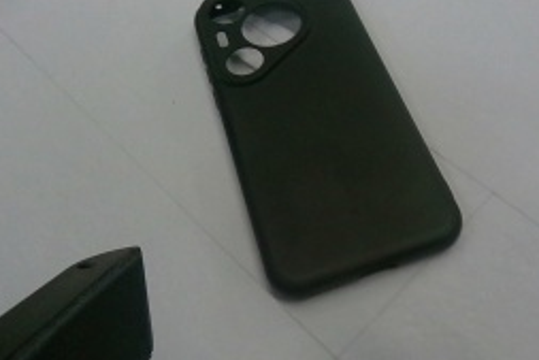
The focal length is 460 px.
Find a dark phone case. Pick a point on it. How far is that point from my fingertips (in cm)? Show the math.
Where the fingertips would meet: pixel (368, 267), depth ≈ 11.2 cm
Dark phone case: pixel (352, 209), depth ≈ 18.3 cm
Forward = object depth - fingertip depth = 18.3 - 11.2 = 7.1 cm
Right of the fingertips ≈ -0.1 cm
Down from the fingertips ≈ -1.8 cm
Straight-line distance = √(forward² + right² + down²) = √(7.1² + (-0.1)² + (-1.8)²) = 7.3 cm
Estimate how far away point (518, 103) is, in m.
0.21
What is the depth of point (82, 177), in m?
0.21
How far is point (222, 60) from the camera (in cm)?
21.7
